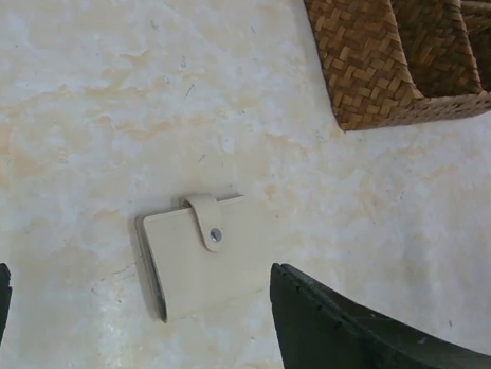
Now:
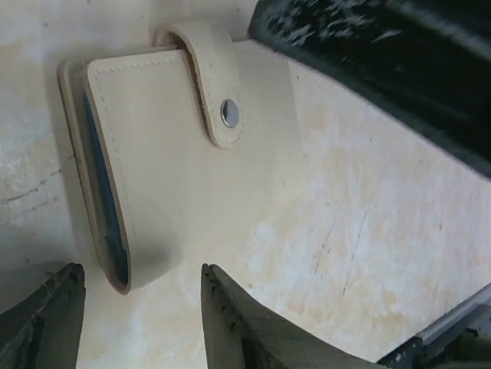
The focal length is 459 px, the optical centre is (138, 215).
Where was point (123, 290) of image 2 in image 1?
[164, 321]
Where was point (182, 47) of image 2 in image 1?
[190, 206]
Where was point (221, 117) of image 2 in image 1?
[211, 237]
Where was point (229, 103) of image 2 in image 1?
[215, 230]
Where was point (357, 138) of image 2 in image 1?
[334, 251]
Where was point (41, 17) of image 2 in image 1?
[128, 198]
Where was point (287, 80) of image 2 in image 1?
[258, 218]
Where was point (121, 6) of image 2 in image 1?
[164, 190]
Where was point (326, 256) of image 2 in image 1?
hidden
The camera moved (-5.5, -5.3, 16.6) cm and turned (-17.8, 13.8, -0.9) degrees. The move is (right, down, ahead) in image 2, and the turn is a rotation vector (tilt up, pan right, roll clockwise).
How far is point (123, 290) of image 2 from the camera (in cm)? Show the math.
Same point in image 1: (164, 321)
Lens distortion: small
Without the rotation = (164, 321) rotated by (17.8, -13.8, 0.9) degrees = (52, 176)
Disparity in y = 176 - 290 = -114 px
Pixels from centre = 176 - 215 = -39 px
Depth = (focal length * move down - pixels from centre * move ahead) / disparity = (459 * (-5.3) - (-39) * 16.6) / (-114) = (-2432.7 - (-647.4)) / (-114) = -1785.3 / (-114) = 15.7 cm
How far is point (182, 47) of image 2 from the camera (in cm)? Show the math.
Same point in image 1: (190, 206)
Lens distortion: small
Without the rotation = (190, 206) rotated by (17.8, -13.8, 0.9) degrees = (79, 57)
Disparity in x = 79 - 182 = -103 px
Pixels from centre = 79 - 138 = -59 px
Depth = (focal length * move right - pixels from centre * move ahead) / disparity = (459 * (-5.5) - (-59) * 16.6) / (-103) = (-2524.5 - (-979.4)) / (-103) = -1545.1 / (-103) = 15.0 cm
